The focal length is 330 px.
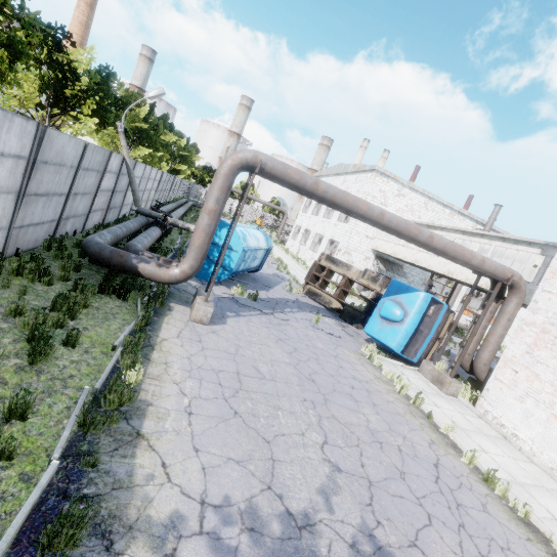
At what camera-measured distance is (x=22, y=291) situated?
7.51 metres

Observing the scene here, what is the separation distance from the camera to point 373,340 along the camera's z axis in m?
16.4

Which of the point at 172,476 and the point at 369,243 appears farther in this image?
the point at 369,243

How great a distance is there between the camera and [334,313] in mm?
18743

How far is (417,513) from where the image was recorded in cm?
583

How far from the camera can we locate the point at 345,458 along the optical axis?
21.4ft

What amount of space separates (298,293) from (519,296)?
11068 millimetres

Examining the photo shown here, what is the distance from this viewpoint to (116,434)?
4.93m

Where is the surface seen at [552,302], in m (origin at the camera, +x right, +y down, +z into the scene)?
(9.19, 0.80, 10.88)

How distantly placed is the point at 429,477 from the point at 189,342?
6247 mm

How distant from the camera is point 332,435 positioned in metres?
7.08

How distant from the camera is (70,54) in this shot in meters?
17.9

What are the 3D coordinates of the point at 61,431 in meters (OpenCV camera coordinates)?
(-2.98, 2.10, 4.62)

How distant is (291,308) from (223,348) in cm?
735

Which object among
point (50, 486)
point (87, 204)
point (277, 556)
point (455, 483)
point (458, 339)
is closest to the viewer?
point (50, 486)

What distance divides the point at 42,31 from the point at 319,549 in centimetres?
2484

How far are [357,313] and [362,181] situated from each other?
17.7m

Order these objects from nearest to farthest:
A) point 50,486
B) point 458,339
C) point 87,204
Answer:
point 50,486
point 87,204
point 458,339

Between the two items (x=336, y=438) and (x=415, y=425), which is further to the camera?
(x=415, y=425)

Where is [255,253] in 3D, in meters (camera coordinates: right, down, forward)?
(-1.18, -1.33, 17.08)

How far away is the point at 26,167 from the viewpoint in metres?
8.30

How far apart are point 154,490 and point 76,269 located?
308 inches

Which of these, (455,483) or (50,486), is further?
(455,483)
